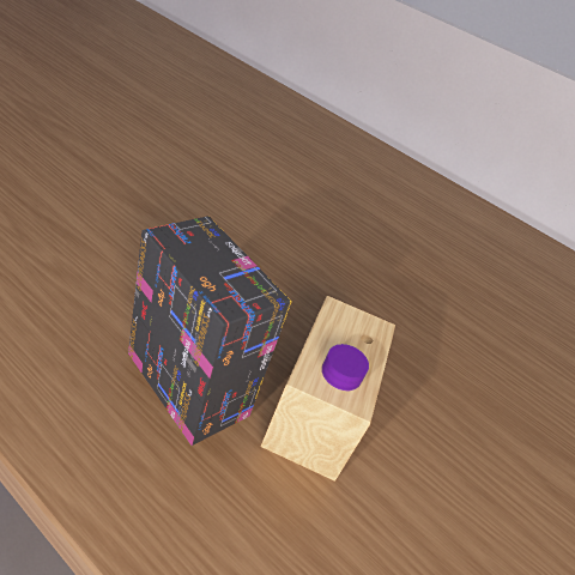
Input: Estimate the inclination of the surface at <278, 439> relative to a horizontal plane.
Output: 90 deg.
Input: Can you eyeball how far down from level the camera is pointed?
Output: 39 deg.
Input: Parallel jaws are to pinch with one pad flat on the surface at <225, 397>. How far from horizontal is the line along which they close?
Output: 0 deg.
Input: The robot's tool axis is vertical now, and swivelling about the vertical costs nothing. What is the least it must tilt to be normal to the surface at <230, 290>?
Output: 0 deg.
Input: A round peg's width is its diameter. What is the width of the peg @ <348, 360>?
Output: 1 inch.
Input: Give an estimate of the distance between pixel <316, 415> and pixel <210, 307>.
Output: 3 inches.
